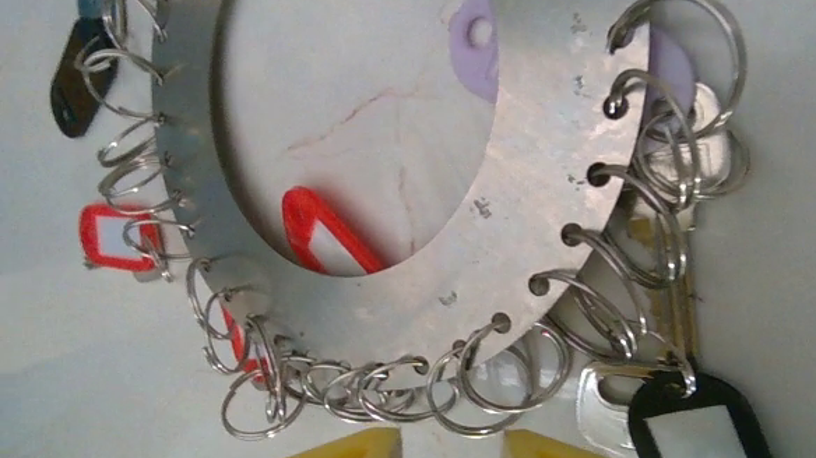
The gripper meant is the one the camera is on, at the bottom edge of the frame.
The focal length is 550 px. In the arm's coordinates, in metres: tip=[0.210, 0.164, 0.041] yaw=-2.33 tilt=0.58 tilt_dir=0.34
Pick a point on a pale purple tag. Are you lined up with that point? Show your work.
Pale purple tag: at (482, 49)
Going straight down, the gripper lands at: (521, 388)
Error right in the image ≈ -0.011 m
Error up in the image ≈ 0.071 m
Image right, in the arm's axes = (cos(yaw), sin(yaw)) = (cos(-2.33), sin(-2.33)) = (-0.688, -0.725)
Image up, in the arm's axes = (-sin(yaw), cos(yaw)) = (0.725, -0.688)
Move = error right × image right + error up × image up = -0.011 × (-0.688, -0.725) + 0.071 × (0.725, -0.688) = (0.059, -0.041) m
Goal = tip + move = (0.210, 0.164) + (0.059, -0.041) = (0.269, 0.123) m
Distance to move = √(0.059² + (-0.041)²) = 0.072 m
Lined up (within 0.02 m)? 0.072 ≥ 0.02, so no
